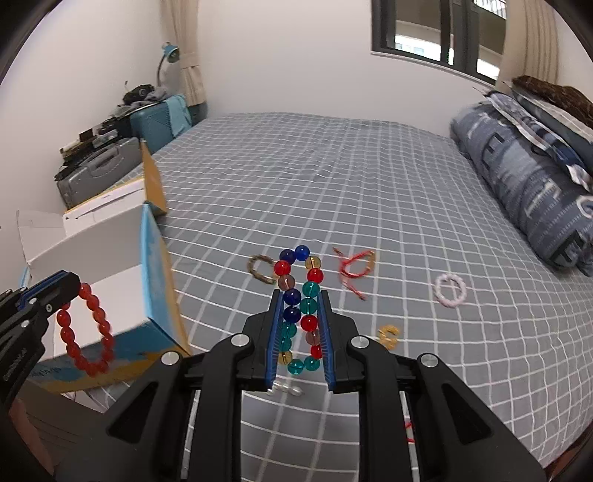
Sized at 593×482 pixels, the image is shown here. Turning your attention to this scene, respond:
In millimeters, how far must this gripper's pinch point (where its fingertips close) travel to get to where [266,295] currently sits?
218

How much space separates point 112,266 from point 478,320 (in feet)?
2.203

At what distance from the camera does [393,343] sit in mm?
269

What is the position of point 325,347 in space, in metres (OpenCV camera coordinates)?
(0.008, 0.039, 0.078)

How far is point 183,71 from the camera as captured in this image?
0.885 meters

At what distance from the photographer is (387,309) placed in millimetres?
314

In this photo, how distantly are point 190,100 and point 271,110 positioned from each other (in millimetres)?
487

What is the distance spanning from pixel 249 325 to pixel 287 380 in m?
0.202

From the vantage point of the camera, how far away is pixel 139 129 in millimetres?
811

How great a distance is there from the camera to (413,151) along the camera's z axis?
2.713ft

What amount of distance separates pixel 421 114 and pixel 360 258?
3.277 feet

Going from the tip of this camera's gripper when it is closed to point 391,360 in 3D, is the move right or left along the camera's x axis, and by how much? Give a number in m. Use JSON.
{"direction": "right", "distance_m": 0.028}

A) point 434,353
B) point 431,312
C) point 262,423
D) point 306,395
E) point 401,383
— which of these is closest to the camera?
point 401,383

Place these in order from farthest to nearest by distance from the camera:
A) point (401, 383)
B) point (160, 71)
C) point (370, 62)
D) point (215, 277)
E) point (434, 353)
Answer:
point (160, 71) → point (370, 62) → point (215, 277) → point (434, 353) → point (401, 383)

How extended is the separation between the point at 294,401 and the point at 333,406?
1.78 inches

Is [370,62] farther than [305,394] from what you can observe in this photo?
Yes

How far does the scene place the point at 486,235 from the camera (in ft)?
1.497

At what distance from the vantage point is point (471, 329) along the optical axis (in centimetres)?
27.2

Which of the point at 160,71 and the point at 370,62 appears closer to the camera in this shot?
the point at 370,62

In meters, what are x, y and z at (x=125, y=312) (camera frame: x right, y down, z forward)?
(-0.301, 0.120, 0.286)

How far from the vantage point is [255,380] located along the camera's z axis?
0.200 ft

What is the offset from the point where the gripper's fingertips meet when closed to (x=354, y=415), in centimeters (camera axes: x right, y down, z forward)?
(5.8, 16.5, 7.3)

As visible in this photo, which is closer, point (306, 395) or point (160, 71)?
point (306, 395)

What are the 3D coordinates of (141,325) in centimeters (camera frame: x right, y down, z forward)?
(-15.7, 8.2, 16.9)

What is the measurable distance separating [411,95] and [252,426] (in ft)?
4.293

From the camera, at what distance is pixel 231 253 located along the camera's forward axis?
0.404m

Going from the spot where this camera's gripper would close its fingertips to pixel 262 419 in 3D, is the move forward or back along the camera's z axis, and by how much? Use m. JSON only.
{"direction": "forward", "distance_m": 0.068}
